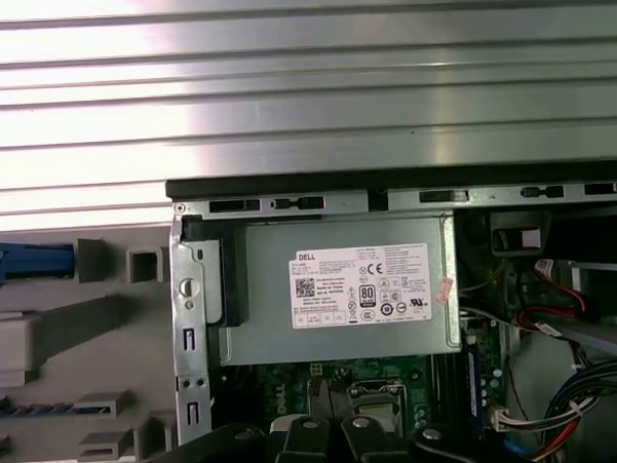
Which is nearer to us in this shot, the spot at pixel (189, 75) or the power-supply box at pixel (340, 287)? power-supply box at pixel (340, 287)
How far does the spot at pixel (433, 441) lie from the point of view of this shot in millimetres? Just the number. 101
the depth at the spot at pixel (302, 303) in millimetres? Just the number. 222
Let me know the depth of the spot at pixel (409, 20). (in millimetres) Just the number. 393
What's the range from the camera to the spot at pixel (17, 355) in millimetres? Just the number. 228
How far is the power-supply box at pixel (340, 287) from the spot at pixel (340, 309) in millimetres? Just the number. 12
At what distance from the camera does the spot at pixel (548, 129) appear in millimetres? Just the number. 392
